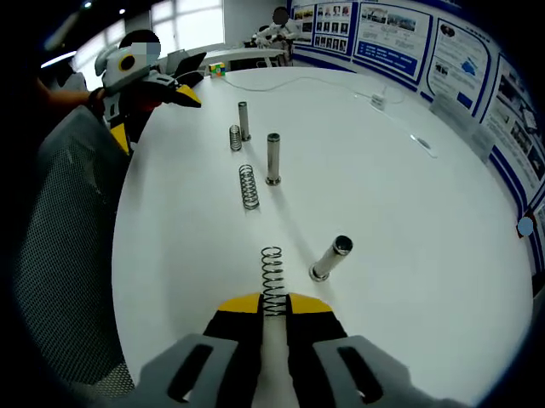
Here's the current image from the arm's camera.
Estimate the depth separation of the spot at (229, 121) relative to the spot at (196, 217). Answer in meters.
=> 0.113 m
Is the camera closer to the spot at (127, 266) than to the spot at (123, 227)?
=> Yes
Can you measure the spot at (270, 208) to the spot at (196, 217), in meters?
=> 0.075 m
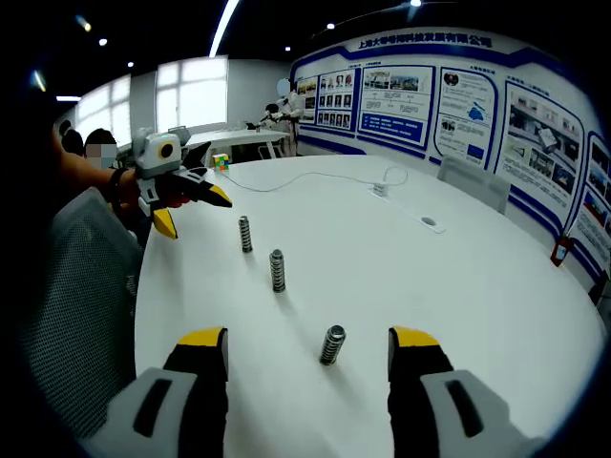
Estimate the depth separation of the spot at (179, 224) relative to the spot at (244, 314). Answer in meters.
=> 0.148 m
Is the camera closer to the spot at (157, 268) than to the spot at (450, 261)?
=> Yes
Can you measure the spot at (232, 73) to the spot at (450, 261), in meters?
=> 4.692 m
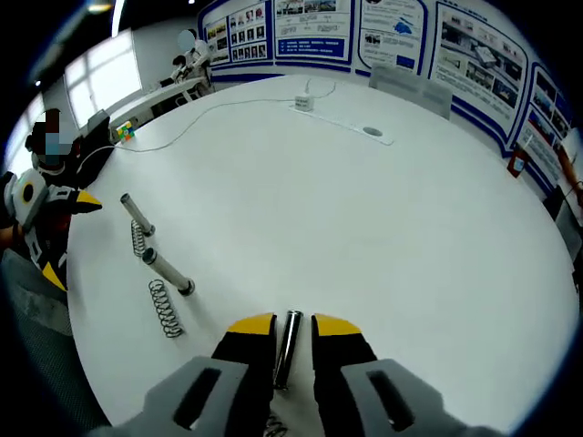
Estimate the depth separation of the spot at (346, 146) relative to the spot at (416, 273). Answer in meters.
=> 0.131 m
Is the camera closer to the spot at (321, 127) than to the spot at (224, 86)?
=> Yes
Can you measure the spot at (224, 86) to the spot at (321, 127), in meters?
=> 3.901 m
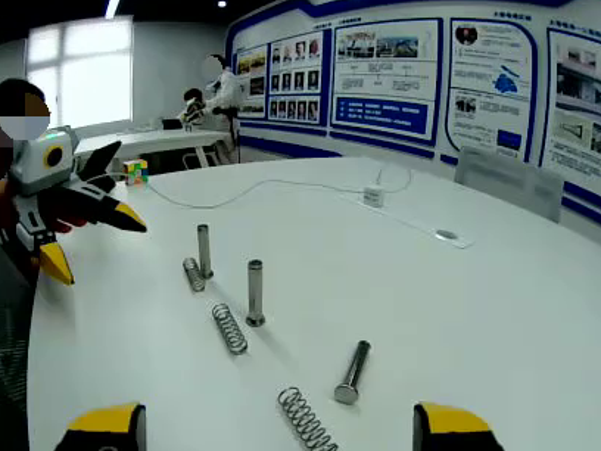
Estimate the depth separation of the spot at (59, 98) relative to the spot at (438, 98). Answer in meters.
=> 0.926 m
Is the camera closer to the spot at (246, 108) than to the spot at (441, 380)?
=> No
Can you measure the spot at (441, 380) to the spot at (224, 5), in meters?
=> 4.868 m
